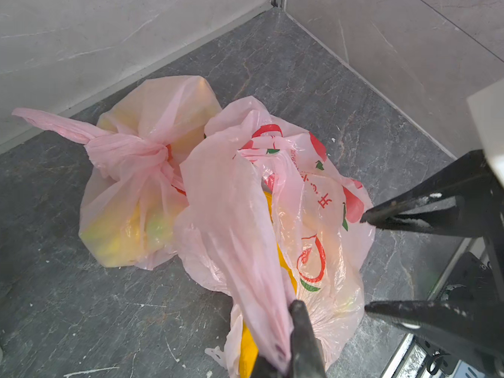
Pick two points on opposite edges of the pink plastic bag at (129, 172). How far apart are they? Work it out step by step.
Actual size ≈ 23.9 cm
Edge pixels: (115, 105), (151, 268)
Apparent size = √((151 - 115)² + (268 - 105)²) = 167 px
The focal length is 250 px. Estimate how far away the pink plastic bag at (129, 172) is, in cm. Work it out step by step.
Depth = focal length · actual size / apparent size = 250 · 23.9 / 167 = 35.8 cm
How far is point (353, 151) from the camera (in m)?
0.556
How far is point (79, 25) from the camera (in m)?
0.442
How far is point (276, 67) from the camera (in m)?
0.617
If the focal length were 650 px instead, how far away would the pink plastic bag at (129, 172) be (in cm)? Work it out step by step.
Depth = focal length · actual size / apparent size = 650 · 23.9 / 167 = 93.0 cm
